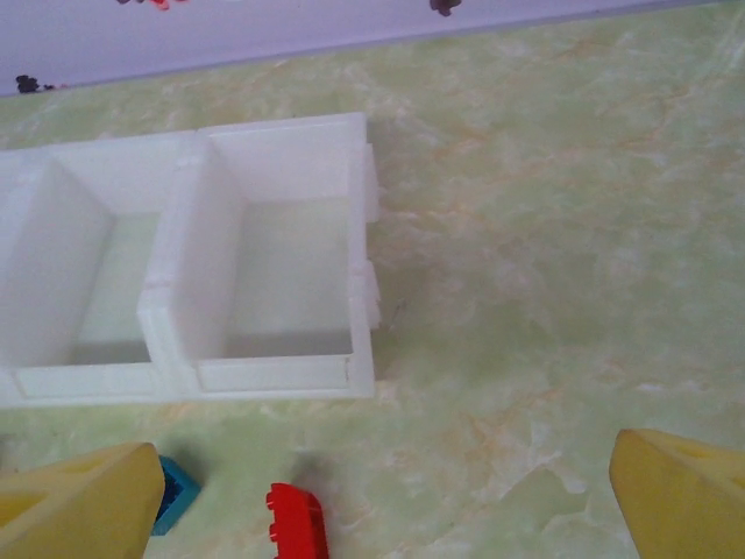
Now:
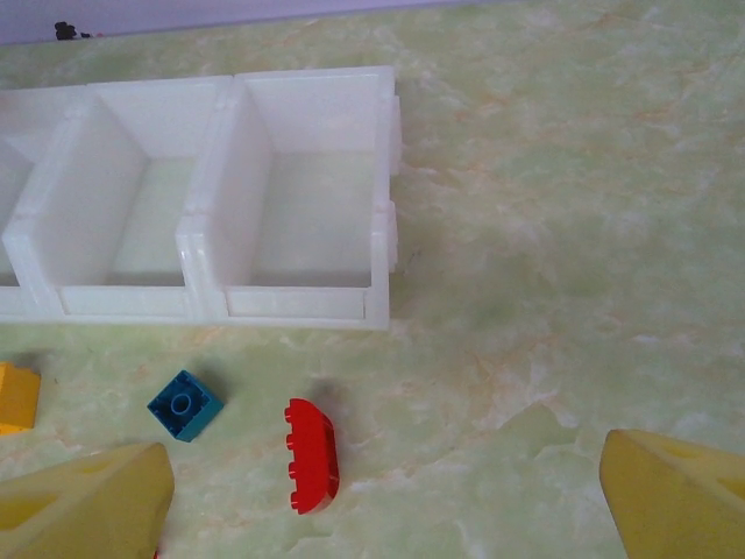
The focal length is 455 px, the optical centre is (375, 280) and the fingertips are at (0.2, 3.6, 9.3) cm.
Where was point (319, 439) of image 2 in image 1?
[304, 527]
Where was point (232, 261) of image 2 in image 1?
[203, 329]
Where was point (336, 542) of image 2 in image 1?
out of view
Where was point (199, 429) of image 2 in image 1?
[175, 519]
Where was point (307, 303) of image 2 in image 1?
[286, 374]
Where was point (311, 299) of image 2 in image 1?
[289, 370]
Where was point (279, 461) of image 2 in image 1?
[264, 551]
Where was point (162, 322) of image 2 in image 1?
[130, 400]
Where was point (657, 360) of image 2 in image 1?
[664, 410]
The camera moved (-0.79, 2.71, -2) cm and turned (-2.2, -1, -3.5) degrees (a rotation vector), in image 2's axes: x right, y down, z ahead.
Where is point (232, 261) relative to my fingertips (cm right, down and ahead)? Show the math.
Match in image 1: (203, 329)
Lens distortion: small
Without the rotation = (203, 329) rotated by (2.2, 1, 3.5) degrees = (210, 301)
Shift in y = 301 - 261 = 40 px
Pixels from centre = 301 - 280 = 21 px
Depth = (focal length · move down - pixels from centre · move ahead) / shift = (455 · 2.71 - 21 · (-2)) / 40 = (1233.05 - (-42)) / 40 = 1275.05 / 40 = 31.9 cm
Right of the camera = (x - centre x) · depth / focal length = (232 - 375) · 31.9 / 455 = -10.0 cm
Down from the camera = (y - centre y) · depth / focal length = (261 - 280) · 31.9 / 455 = -1.3 cm
Offset = (right, down, depth) - fingertips = (-10.0, -1.3, 31.9) - (0.2, 3.6, 9.3) = (-10.2, -4.9, 22.6) cm
Between the fingers? no
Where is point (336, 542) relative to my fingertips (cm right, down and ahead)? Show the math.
Match in image 1: out of view, so can't triangulate
Depth ≈ 26.3 cm
Right of the camera ≈ -2.3 cm
Down from the camera ≈ 15.3 cm
Offset = (right, down, depth) - fingertips = (-2.3, 15.3, 26.3) - (0.2, 3.6, 9.3) = (-2.5, 11.7, 17.0) cm
Between the fingers? no
